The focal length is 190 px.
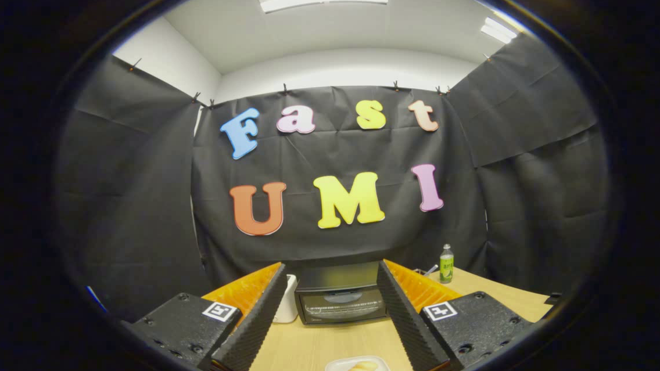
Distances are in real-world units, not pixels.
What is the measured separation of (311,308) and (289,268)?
0.423 metres

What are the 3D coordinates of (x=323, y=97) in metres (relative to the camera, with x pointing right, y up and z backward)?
(-0.047, 0.660, -1.089)

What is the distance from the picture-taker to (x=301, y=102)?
1.079 m

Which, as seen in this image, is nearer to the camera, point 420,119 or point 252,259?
point 252,259

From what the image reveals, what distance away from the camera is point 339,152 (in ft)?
3.355

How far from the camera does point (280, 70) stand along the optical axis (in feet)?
5.100

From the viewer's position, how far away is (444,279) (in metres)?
0.584

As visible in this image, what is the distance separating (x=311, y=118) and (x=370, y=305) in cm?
108.8

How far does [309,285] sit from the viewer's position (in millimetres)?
491

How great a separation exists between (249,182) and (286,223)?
32.2cm

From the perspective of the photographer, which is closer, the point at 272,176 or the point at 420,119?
the point at 272,176

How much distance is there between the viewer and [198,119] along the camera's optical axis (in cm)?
94.4

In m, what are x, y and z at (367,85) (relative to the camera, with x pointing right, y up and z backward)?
(0.272, 0.855, -1.178)

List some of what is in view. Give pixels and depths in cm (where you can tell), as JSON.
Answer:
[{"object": "wooden table", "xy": [306, 344]}, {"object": "white container", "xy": [289, 306], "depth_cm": 45.9}, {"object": "green bottle", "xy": [447, 264], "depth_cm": 59.4}, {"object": "toaster oven", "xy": [341, 297], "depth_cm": 44.5}]

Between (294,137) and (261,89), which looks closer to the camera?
(294,137)

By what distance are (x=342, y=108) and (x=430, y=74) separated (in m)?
1.336

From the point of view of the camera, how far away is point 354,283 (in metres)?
0.488

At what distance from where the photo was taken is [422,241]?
908mm
